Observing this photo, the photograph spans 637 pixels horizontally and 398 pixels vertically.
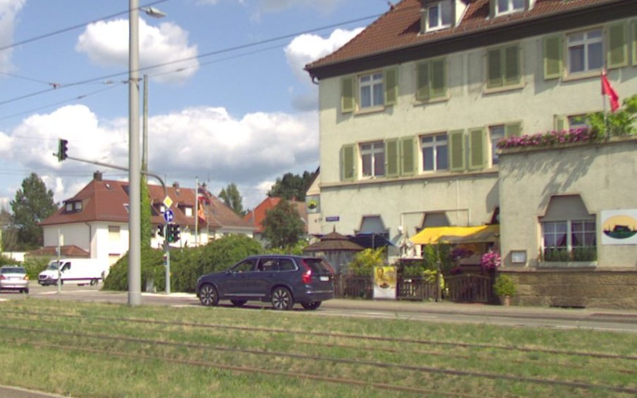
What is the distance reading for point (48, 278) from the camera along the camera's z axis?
53.7 m

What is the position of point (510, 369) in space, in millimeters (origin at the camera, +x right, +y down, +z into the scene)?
(2242, 2000, 9077)

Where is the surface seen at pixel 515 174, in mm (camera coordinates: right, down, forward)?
(6199, -723, 24906)

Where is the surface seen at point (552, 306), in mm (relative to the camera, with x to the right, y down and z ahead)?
(7014, 3242, 23553)

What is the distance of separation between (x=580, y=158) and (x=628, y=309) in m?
4.60

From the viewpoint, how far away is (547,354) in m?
10.9

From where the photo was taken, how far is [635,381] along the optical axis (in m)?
8.44

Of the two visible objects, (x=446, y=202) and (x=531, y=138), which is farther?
(x=446, y=202)

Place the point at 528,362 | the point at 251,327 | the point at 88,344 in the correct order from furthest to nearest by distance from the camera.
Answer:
1. the point at 251,327
2. the point at 88,344
3. the point at 528,362

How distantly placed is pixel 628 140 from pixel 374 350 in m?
15.6

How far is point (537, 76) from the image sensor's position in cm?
2930

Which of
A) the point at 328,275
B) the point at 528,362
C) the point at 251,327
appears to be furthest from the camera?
the point at 328,275

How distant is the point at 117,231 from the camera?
72.7 metres

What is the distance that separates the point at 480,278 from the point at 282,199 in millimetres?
38338

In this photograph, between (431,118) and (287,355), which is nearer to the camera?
(287,355)

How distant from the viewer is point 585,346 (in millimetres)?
11795

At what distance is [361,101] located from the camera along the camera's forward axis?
109 ft

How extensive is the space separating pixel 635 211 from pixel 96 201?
59.6 meters

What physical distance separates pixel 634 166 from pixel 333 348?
1566 cm

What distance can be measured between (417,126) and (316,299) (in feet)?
39.5

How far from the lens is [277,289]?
2248cm

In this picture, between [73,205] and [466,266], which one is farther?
[73,205]

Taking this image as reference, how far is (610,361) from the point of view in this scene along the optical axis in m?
9.94
